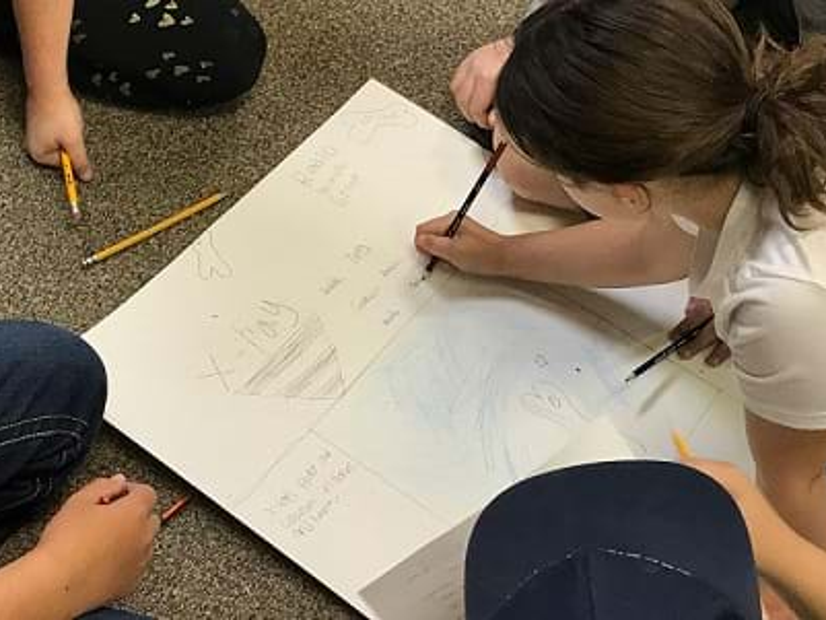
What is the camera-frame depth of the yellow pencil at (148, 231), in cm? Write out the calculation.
Opposite edges: (82, 265), (225, 193)
Actual size across the line of sight ≈ 13.3 cm
Apparent size = √((225 - 82)² + (265 - 193)²) = 160 px
Focal length ≈ 1300 px
Distance = focal length × actual size / apparent size = 1300 × 13.3 / 160 = 108.1 cm
